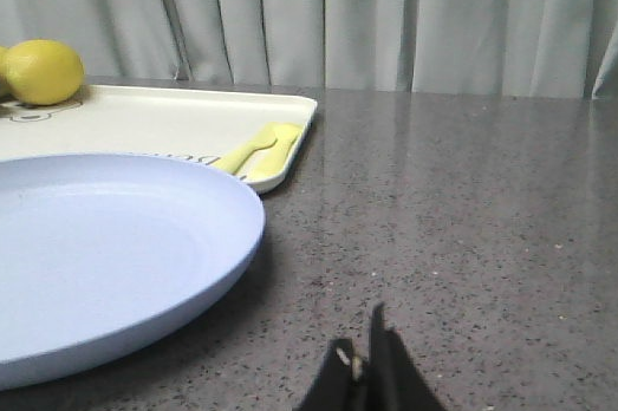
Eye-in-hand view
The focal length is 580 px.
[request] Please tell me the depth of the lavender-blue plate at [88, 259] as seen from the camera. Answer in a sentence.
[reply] In camera coordinates, the lavender-blue plate at [88, 259] has a depth of 0.319 m.
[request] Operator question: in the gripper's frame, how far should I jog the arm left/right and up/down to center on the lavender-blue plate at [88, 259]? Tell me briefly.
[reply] Shift 0.150 m left and 0.061 m down.
